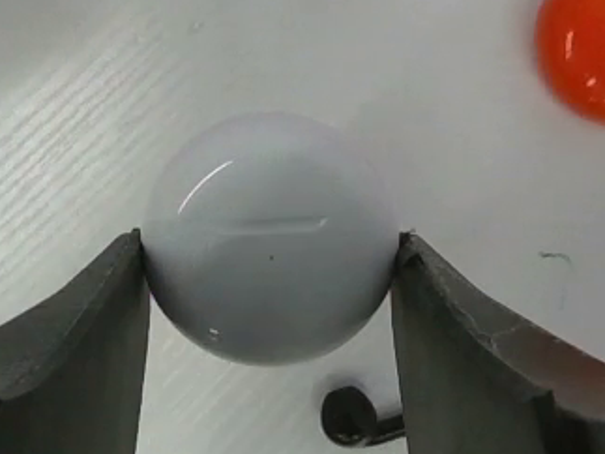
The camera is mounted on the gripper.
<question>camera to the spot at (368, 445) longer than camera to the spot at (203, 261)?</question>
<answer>Yes.</answer>
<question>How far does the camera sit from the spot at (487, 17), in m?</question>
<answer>0.208 meters.</answer>
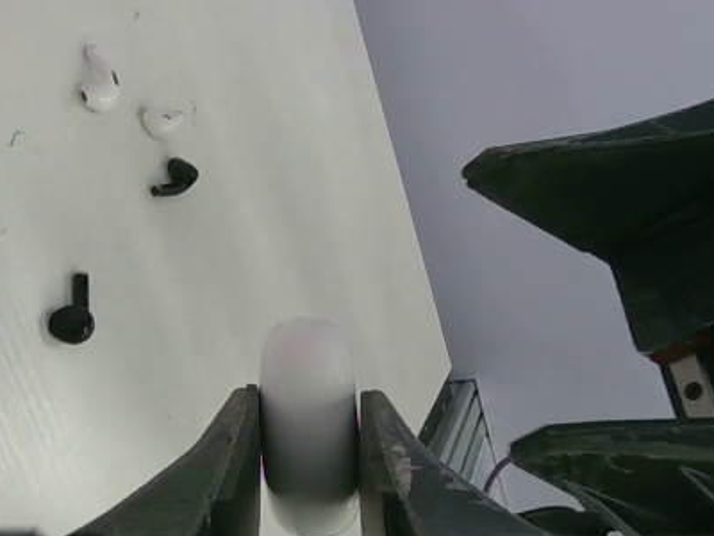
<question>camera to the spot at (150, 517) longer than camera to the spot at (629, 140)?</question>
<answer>No.</answer>
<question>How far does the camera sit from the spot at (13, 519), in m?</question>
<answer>0.228 meters.</answer>
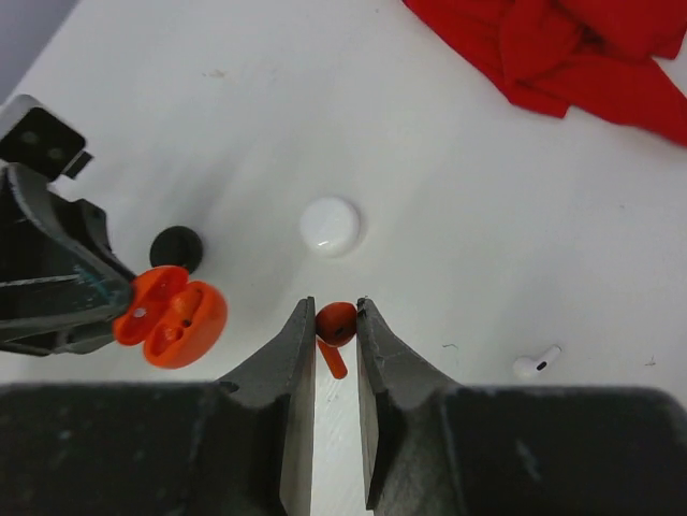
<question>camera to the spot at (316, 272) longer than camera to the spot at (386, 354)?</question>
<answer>Yes.</answer>
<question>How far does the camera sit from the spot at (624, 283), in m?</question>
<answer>0.280 meters.</answer>
